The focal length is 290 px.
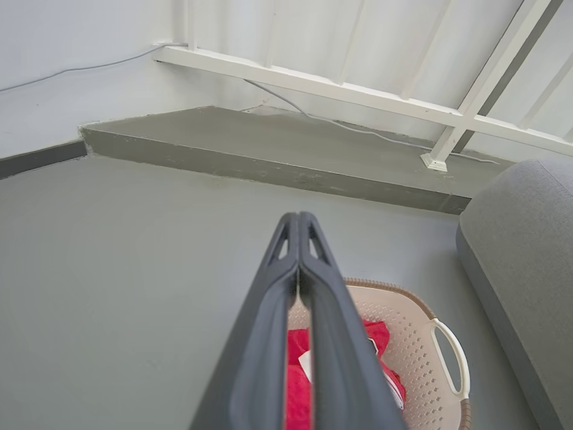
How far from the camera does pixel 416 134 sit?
1.125 meters

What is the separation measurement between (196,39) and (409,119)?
2.598 feet

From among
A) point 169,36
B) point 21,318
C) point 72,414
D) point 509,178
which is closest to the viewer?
point 72,414

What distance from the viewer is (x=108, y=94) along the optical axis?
69.7 cm

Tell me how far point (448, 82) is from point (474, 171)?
34.1cm

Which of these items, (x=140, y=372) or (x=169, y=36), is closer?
(x=140, y=372)

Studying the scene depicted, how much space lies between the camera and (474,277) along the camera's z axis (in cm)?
65.6

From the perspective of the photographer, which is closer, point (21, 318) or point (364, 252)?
point (21, 318)

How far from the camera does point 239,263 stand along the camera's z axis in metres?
0.629

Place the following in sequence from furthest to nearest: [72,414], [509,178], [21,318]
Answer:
[509,178]
[21,318]
[72,414]

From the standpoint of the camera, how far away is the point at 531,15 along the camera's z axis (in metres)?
0.652

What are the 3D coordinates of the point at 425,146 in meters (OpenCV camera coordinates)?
(0.522, -0.258, 1.073)

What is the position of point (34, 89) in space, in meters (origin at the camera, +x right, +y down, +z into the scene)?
(-0.536, -0.266, 0.586)

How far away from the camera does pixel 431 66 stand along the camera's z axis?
3.220 feet

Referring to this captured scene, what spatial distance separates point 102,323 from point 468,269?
768 mm

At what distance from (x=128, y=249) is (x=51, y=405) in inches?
10.97

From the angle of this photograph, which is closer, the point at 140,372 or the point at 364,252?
the point at 140,372

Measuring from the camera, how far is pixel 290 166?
2.606 feet

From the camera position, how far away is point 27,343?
0.443 m

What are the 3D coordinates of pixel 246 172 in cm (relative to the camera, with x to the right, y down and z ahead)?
(-11.0, -11.9, 80.6)

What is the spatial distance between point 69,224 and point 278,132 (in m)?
0.597

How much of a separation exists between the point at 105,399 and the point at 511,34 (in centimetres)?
114.6

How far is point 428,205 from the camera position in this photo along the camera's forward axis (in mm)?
897
